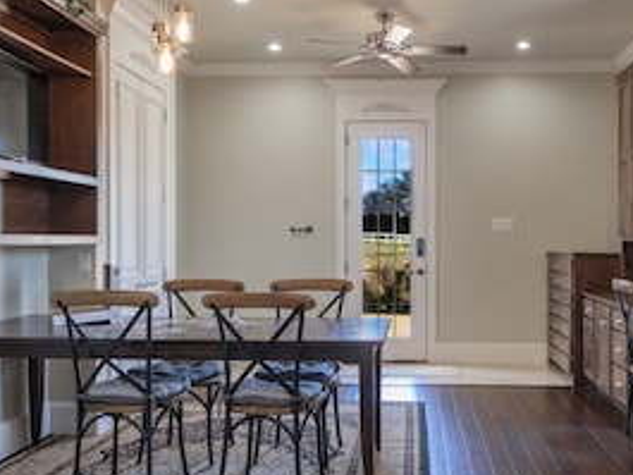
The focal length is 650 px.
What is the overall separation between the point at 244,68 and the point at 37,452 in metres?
3.77

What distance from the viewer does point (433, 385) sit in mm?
5123

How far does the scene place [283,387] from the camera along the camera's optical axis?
3.00m

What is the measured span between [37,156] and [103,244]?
625 millimetres

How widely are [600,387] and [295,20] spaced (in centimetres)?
354

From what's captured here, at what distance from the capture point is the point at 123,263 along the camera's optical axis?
447cm

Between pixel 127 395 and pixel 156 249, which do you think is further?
pixel 156 249

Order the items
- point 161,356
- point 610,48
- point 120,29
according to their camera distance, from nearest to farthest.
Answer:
point 161,356, point 120,29, point 610,48

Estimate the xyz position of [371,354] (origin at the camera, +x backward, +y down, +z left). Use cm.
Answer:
(-280, 50, -25)

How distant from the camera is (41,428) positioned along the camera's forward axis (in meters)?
4.07

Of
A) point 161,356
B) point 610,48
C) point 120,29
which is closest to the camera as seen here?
point 161,356

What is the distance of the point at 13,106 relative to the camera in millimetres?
3718

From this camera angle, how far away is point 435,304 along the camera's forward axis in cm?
599

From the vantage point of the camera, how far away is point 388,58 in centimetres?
451

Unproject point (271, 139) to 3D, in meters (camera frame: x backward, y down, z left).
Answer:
(-6.25, -0.92, 0.38)

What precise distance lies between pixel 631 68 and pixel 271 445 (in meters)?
3.91

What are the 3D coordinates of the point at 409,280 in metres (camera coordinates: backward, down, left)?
(-6.08, 0.41, -0.91)

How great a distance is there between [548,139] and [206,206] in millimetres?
3263

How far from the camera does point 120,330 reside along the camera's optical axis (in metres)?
3.21

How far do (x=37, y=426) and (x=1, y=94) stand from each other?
6.13 ft

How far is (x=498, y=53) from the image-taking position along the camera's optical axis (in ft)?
18.6

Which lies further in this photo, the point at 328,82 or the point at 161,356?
the point at 328,82

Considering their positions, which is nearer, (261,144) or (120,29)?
(120,29)
